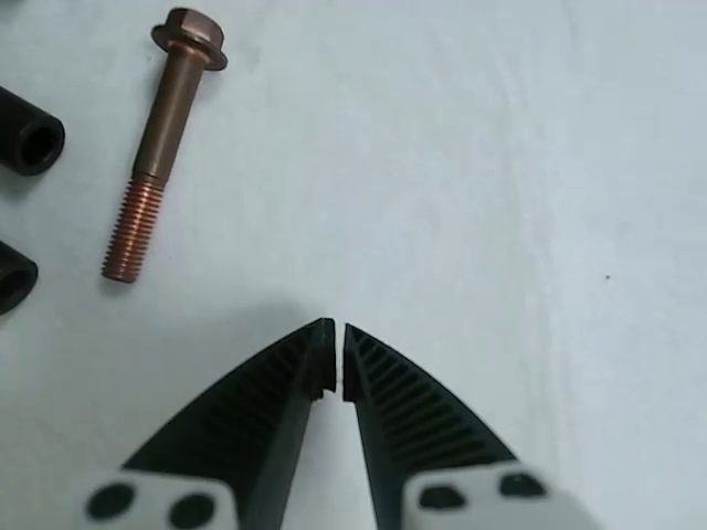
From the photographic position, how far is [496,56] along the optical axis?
14.8 cm

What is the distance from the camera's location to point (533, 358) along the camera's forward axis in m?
0.139

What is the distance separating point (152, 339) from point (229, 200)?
0.140 feet

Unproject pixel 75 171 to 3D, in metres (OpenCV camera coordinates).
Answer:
(-0.079, -0.026, 0.138)

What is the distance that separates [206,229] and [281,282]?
0.025 metres

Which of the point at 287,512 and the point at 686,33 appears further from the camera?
the point at 686,33

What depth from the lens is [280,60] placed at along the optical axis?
5.68 inches

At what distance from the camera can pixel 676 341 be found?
142mm

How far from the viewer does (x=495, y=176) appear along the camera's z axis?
0.472 ft

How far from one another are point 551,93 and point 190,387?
132 millimetres

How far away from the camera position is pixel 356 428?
134 millimetres

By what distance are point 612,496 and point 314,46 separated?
0.151m

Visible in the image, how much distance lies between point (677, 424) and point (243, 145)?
0.145 m

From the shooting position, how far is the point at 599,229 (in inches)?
5.66

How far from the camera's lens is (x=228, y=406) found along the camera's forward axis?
0.320 ft

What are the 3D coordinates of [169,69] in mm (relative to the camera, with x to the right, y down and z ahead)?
(-52, -53, 135)

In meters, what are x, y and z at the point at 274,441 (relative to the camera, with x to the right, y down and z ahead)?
(-0.016, 0.032, 0.090)

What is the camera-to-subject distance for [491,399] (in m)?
0.138

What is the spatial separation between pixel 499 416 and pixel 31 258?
13.4 centimetres
